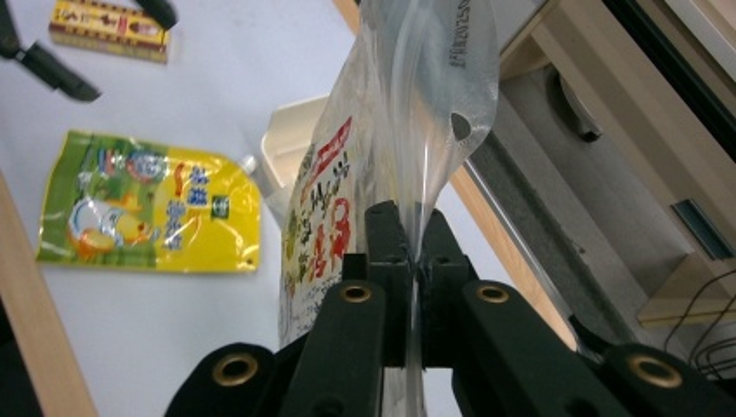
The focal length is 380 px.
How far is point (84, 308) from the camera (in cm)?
35.8
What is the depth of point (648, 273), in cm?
157.8
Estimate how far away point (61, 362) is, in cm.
33.9
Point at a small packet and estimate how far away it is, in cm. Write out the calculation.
Position in the image: (151, 205)
Endpoints: (147, 268), (158, 145)
Apparent span = sqrt((158 - 147)^2 + (268 - 145)^2) = 123 px
Physical span: about 13.8 cm
Depth = focal length * physical span / apparent span = 380 * 13.8 / 123 = 42.6 cm
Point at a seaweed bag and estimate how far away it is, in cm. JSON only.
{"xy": [407, 117], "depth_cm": 10.4}
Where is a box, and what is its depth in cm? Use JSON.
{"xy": [98, 26], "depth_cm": 45.0}
